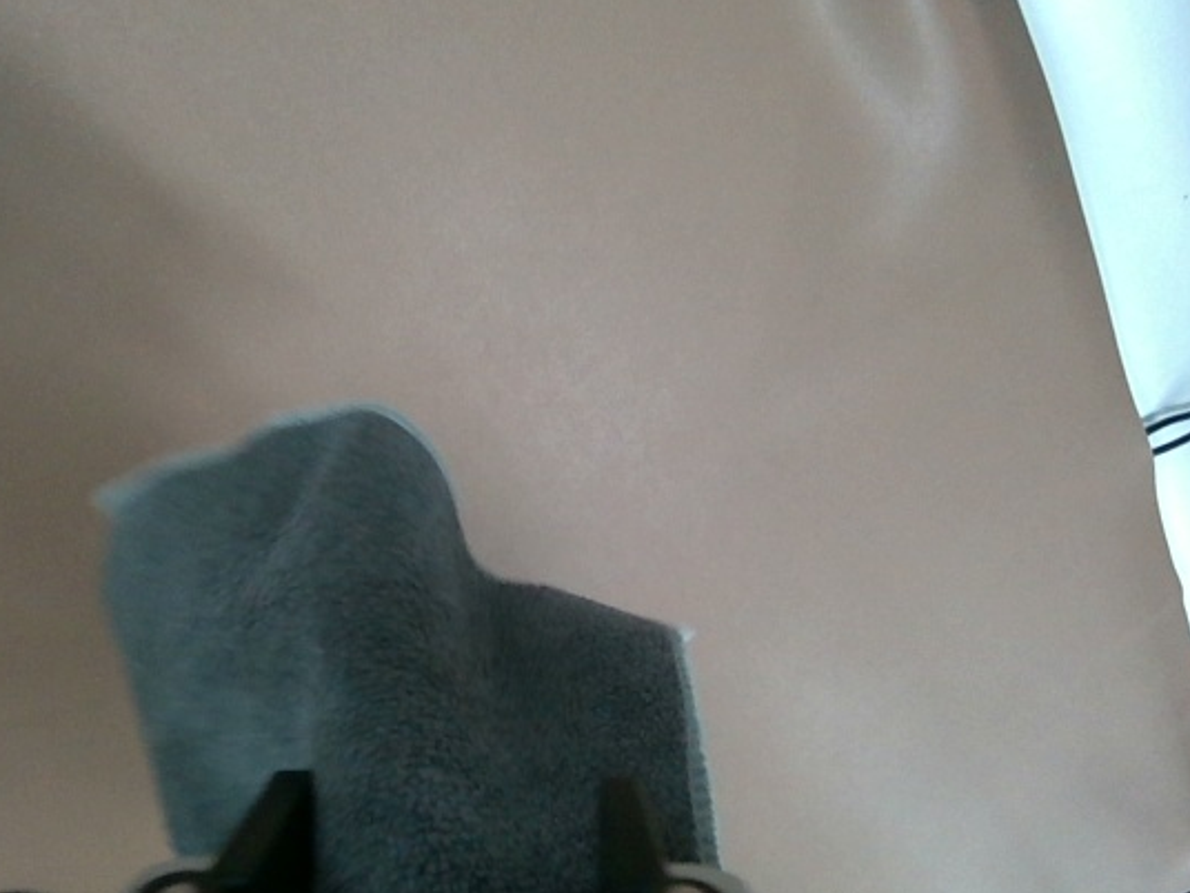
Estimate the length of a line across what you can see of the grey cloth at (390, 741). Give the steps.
Real size ≈ 11.8 cm
Edge pixels: (165, 804), (683, 661)
Size in the image = √((683 - 165)² + (804 - 661)²) = 537 px
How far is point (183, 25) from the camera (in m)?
0.359
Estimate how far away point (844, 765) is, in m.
0.720
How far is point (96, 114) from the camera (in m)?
0.363
